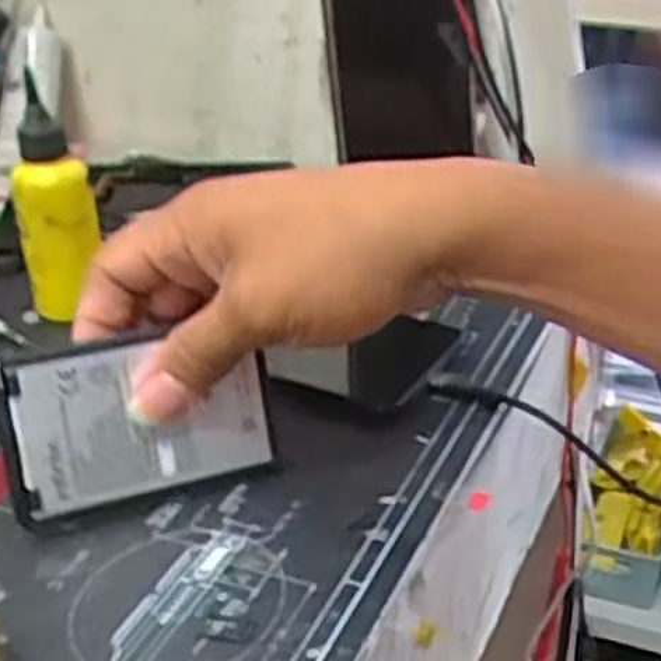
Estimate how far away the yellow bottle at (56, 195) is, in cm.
49.3
